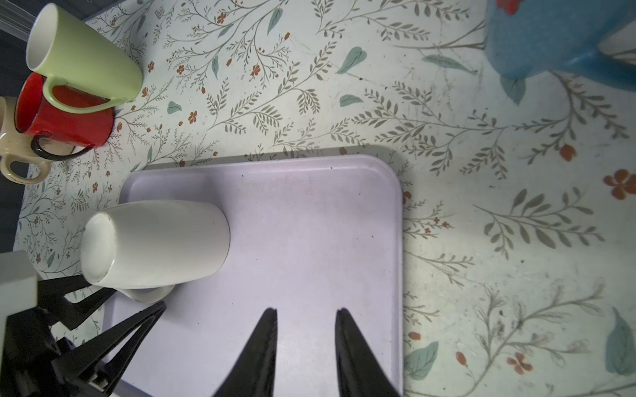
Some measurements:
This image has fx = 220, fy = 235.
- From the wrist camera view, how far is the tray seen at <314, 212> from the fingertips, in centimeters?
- ~12 centimeters
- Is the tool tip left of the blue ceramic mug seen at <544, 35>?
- yes
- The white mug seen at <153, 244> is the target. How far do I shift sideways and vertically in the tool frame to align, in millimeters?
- left by 123 millimeters and down by 29 millimeters
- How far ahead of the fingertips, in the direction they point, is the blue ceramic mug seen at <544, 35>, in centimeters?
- ~8 centimeters
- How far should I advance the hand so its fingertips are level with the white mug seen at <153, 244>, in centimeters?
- ~8 centimeters
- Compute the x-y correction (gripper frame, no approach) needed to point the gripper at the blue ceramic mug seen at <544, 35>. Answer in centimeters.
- right by 13 centimeters and up by 11 centimeters
